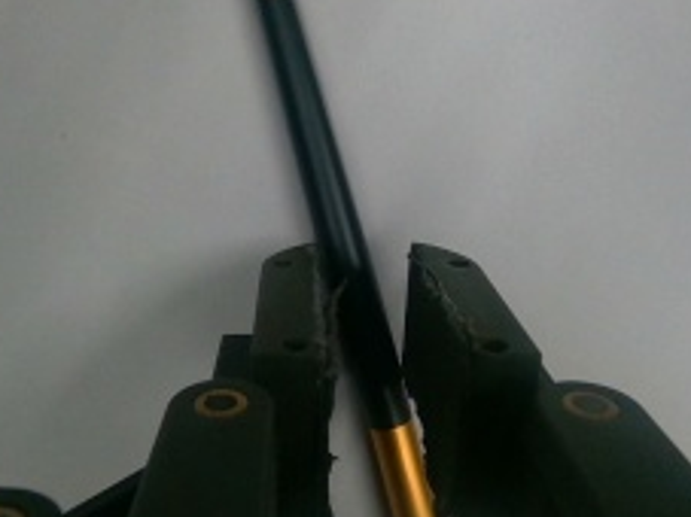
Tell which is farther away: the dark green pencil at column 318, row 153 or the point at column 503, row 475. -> The dark green pencil at column 318, row 153.
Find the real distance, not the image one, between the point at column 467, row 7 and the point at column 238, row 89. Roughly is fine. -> 0.04 m.
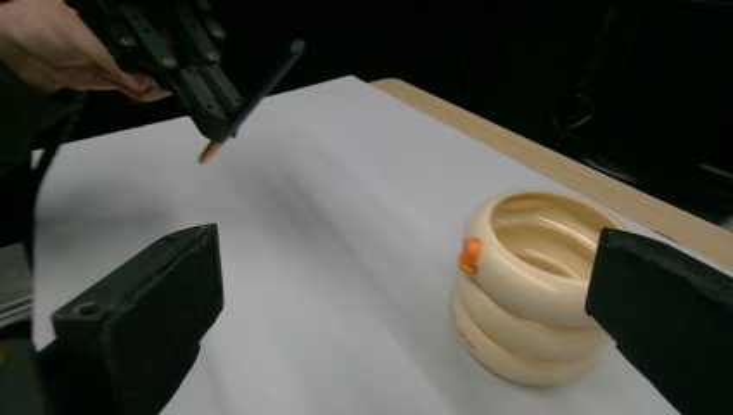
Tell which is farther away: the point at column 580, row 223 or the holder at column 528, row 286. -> The point at column 580, row 223.
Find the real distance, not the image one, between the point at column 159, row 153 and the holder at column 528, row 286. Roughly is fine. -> 0.48 m.
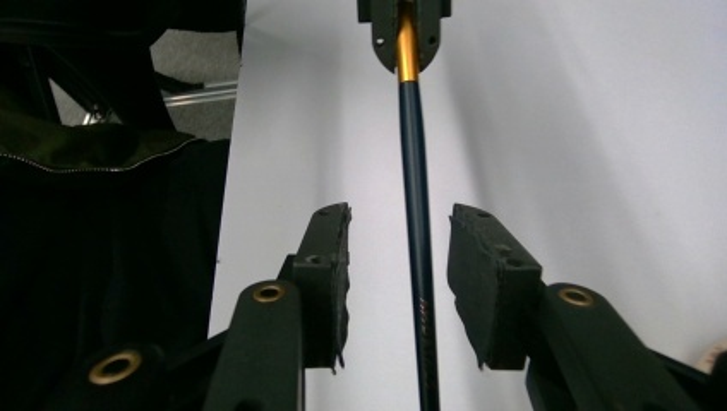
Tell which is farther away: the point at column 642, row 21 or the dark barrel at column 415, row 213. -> The point at column 642, row 21.
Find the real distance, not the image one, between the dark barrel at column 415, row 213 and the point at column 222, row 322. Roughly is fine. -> 0.18 m.
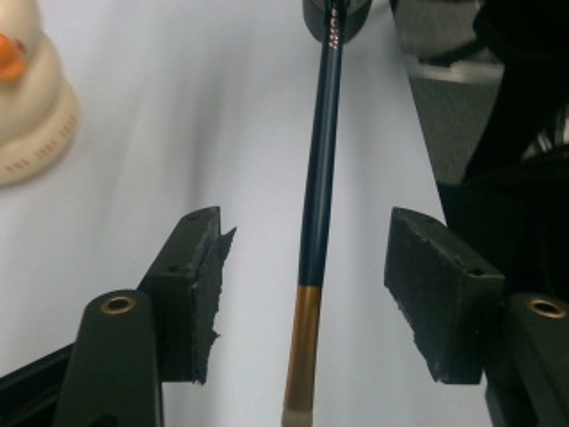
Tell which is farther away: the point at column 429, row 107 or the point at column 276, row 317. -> The point at column 429, row 107.
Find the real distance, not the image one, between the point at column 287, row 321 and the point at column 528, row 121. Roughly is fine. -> 0.38 m.
